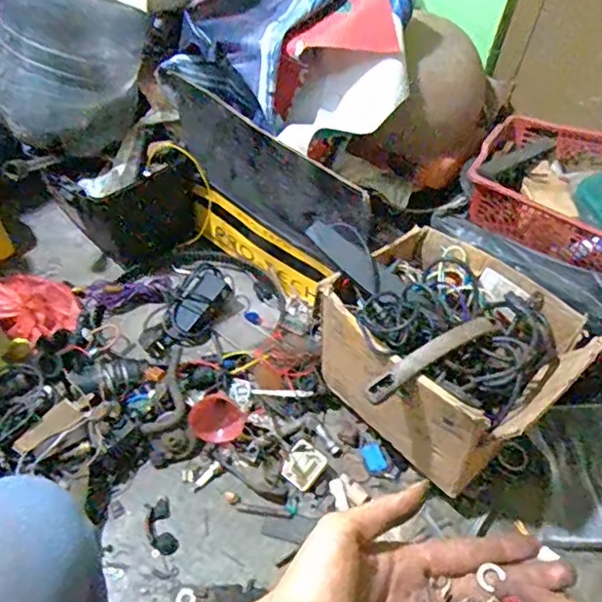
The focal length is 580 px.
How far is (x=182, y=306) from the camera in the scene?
3.305ft

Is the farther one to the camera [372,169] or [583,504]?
[372,169]

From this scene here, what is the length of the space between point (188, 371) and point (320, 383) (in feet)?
0.687

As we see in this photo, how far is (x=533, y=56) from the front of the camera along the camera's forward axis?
95.1 centimetres

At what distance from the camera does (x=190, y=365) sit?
920mm

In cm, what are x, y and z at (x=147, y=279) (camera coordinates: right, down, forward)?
(-28.3, -4.0, 106.0)

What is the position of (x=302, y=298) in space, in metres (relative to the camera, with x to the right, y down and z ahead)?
(0.003, -0.004, 1.011)

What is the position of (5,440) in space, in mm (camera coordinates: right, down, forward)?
(-405, 192, 789)

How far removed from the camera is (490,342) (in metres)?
0.723

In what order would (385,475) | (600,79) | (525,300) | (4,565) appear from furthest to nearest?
(600,79) > (385,475) > (525,300) > (4,565)

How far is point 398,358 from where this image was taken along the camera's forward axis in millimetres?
686

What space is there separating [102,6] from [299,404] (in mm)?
714

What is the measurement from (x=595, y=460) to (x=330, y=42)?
0.718 metres

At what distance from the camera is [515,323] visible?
2.502ft

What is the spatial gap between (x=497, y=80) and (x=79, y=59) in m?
0.705

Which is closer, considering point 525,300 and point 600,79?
point 525,300

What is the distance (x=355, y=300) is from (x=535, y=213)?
0.308 metres

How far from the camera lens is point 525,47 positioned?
0.946 meters

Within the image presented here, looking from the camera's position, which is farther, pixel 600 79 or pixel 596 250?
pixel 600 79

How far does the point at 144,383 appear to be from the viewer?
86.2 cm

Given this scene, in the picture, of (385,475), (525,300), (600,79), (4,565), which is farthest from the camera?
(600,79)

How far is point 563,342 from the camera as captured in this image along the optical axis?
2.477 feet

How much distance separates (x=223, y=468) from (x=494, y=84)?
0.778 meters
